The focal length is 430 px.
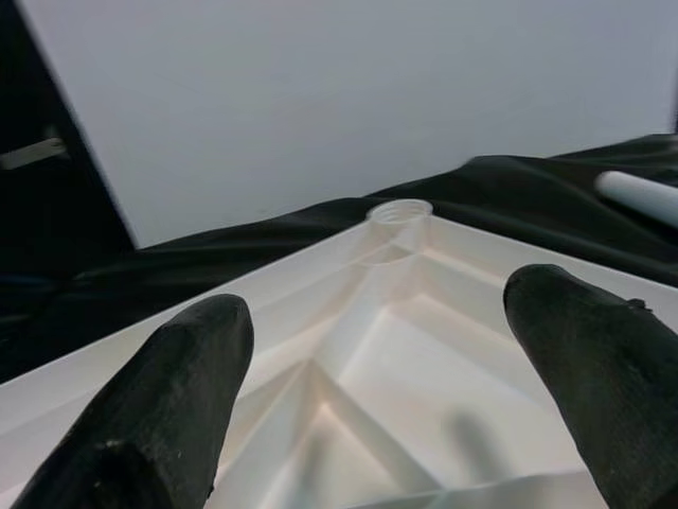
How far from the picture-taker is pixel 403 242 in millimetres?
353

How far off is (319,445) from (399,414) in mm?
47

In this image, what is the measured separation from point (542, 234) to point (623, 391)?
1.064 feet

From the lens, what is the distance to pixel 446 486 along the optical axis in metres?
0.197

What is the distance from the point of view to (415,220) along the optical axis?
0.359m

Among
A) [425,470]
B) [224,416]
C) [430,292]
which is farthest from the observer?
[430,292]

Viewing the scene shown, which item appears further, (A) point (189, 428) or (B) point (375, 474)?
(B) point (375, 474)

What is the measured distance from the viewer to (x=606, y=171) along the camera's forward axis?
18.10 inches

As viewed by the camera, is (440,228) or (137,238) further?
(137,238)

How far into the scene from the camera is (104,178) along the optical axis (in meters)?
0.615

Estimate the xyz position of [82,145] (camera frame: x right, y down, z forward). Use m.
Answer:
(-0.366, -0.147, 0.591)

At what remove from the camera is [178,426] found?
0.212ft

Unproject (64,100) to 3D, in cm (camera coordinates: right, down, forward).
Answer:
(-37.0, -19.9, 55.9)

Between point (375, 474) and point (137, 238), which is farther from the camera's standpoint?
point (137, 238)

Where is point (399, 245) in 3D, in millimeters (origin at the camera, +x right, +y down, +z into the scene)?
(41, -6, 335)

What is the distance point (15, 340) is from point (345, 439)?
37.2 centimetres

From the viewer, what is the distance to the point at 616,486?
68 millimetres

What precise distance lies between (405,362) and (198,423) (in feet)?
0.716

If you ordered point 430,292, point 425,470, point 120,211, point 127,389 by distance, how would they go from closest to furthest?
point 127,389
point 425,470
point 430,292
point 120,211

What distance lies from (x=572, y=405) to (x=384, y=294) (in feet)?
0.799

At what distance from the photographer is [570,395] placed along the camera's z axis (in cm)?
8.0

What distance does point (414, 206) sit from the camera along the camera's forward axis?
1.260 feet

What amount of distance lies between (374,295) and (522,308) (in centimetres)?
22.1
